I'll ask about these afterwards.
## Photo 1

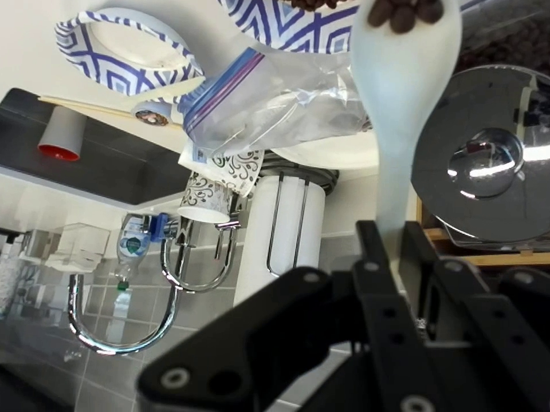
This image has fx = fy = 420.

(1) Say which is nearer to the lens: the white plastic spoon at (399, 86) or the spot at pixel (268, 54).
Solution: The white plastic spoon at (399, 86).
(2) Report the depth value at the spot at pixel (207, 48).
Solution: 46.7cm.
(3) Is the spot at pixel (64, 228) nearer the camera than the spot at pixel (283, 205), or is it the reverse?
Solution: The spot at pixel (283, 205).
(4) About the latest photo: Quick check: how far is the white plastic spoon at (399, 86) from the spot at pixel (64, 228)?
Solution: 182.2cm.
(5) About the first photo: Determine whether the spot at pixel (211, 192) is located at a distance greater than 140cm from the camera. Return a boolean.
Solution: False
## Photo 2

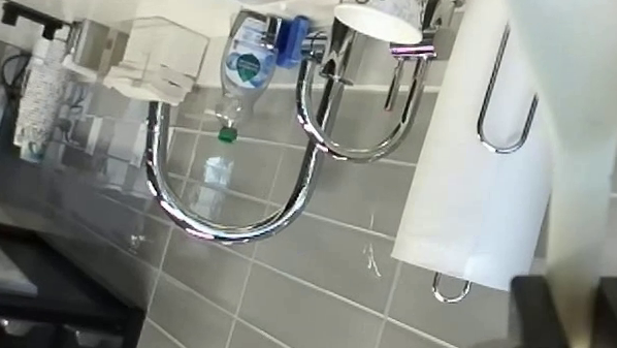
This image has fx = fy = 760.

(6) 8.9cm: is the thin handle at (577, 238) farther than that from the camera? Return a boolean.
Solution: True
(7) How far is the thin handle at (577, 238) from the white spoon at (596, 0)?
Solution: 4.9cm.
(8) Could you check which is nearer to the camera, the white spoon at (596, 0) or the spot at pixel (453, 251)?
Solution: The white spoon at (596, 0).
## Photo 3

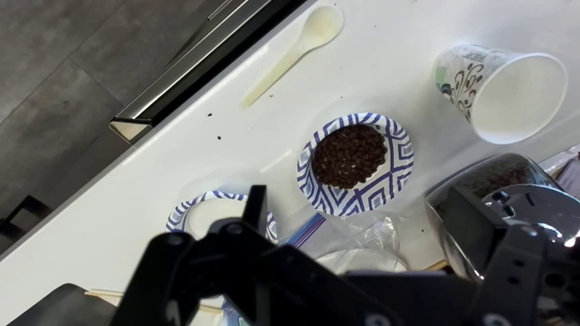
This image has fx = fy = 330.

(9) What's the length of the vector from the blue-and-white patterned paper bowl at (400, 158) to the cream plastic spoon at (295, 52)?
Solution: 19.0cm.
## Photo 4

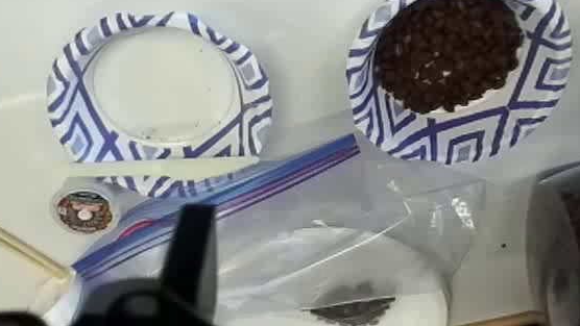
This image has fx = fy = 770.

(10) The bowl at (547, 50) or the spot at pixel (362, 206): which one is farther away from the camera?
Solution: The spot at pixel (362, 206).
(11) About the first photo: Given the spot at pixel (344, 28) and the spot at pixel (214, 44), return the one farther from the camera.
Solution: The spot at pixel (214, 44).
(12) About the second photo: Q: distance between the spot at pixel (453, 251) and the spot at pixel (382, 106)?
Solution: 40.4cm.
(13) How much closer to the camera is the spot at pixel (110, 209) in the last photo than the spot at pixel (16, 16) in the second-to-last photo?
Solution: 51.3cm.
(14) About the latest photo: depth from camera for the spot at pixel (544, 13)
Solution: 48.8cm.
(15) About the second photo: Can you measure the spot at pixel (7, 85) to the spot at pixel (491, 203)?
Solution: 302.6cm.
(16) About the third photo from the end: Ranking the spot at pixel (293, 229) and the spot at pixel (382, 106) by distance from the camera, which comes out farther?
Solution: The spot at pixel (293, 229).
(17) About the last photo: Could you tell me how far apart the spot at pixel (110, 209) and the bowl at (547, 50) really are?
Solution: 32.4cm.
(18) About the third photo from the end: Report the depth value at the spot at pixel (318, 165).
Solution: 112.0cm.
